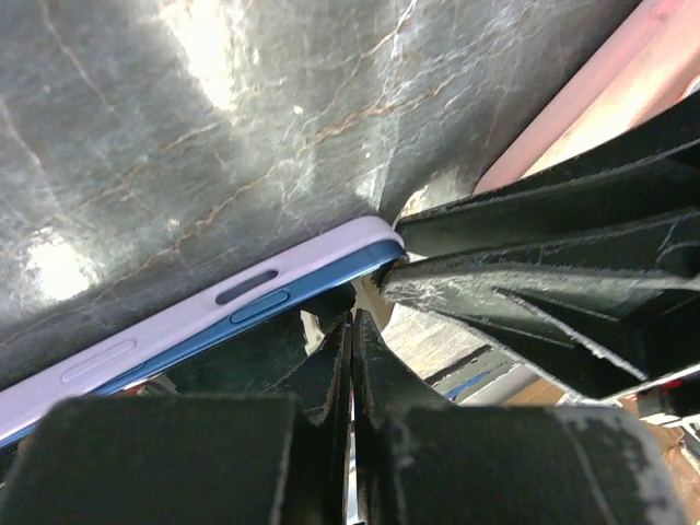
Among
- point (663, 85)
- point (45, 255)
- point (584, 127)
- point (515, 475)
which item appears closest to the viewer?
point (515, 475)

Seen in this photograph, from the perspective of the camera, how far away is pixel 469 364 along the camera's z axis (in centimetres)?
38.3

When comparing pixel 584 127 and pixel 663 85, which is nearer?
pixel 584 127

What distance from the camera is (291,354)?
142mm

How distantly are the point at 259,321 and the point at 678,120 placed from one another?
122mm

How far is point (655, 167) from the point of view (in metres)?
0.108

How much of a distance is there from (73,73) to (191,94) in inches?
0.77

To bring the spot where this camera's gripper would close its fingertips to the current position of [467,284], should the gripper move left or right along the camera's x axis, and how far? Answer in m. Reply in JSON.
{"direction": "right", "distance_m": 0.033}

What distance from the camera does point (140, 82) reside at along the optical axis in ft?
0.248

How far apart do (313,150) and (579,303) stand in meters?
0.084

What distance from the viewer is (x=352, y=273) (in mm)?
128

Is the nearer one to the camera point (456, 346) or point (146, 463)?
point (146, 463)

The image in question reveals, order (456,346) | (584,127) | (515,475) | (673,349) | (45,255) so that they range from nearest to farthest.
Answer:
(515,475) < (45,255) < (673,349) < (584,127) < (456,346)

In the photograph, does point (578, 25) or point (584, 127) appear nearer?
point (578, 25)

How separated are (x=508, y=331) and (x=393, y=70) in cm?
8.8

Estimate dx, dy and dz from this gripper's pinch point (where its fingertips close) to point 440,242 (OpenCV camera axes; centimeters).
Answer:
(3.1, -2.7, 0.1)

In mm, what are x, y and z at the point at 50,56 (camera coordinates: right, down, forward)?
(-48, -32, 66)

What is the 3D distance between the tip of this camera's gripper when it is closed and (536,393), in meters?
0.633

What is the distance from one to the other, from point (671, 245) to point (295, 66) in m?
0.091

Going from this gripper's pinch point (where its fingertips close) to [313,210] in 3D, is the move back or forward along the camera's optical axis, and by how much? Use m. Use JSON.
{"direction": "back", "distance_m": 0.024}

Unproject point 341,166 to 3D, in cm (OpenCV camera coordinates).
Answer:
(-0.4, -2.7, 11.9)

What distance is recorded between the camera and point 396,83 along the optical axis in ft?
0.357

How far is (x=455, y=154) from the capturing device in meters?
0.145

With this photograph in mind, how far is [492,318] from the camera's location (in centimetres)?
13.6

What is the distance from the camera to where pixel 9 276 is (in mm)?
88

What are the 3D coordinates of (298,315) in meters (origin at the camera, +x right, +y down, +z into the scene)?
(-0.018, 0.016, 0.133)

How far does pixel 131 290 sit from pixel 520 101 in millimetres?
133
